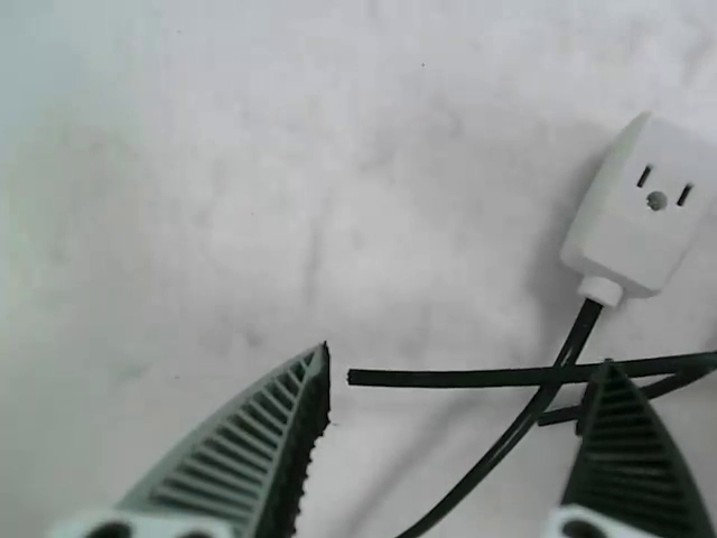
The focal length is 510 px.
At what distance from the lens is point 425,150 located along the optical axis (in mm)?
153

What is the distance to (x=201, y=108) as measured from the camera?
16.1cm

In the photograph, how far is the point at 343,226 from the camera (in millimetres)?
155

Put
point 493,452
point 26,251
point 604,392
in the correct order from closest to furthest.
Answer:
point 604,392, point 493,452, point 26,251

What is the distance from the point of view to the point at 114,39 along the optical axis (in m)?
0.165

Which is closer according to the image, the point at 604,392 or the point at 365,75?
the point at 604,392

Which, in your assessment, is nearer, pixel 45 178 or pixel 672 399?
pixel 672 399

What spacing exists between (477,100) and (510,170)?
0.023m

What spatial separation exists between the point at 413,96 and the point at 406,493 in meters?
0.118

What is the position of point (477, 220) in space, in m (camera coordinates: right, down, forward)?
(0.039, -0.013, 0.151)

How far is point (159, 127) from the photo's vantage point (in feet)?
0.534

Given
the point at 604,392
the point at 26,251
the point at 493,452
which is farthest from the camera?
the point at 26,251

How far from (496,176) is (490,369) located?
56 mm

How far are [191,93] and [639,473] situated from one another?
0.153 metres

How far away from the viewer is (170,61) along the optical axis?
163mm

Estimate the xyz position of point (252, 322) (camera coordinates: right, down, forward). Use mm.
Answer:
(-29, 18, 157)

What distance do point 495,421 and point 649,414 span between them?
0.057 meters

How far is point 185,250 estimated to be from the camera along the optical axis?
16.0 cm

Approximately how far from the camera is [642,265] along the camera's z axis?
13.4cm

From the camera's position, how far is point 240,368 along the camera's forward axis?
156 millimetres

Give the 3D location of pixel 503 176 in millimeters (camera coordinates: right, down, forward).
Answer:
(46, -25, 150)

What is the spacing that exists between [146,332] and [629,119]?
158mm
